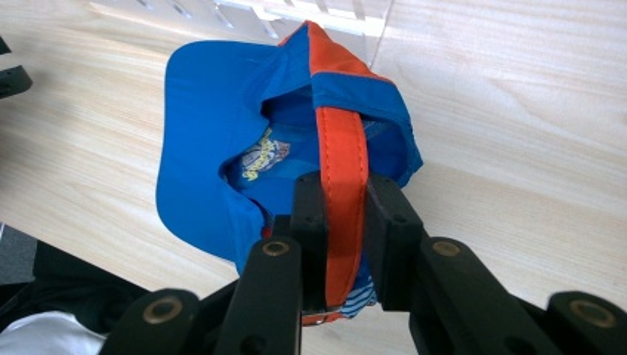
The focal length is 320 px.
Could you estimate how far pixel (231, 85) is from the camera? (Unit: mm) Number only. 248
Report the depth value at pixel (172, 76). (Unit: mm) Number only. 260
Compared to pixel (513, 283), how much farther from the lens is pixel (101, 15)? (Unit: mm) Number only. 85
